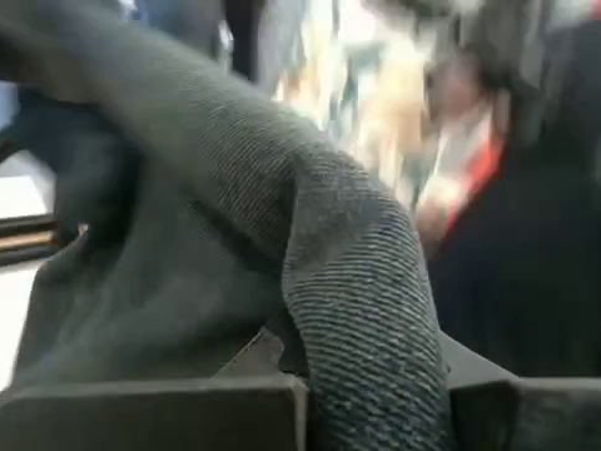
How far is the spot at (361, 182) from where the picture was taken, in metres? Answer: 0.083
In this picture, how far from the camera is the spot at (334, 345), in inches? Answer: 2.5
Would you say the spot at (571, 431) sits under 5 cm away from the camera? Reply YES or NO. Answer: YES
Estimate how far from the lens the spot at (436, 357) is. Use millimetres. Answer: 62
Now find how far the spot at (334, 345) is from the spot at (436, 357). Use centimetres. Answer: 1.6
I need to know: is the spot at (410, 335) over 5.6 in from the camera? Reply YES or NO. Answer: NO
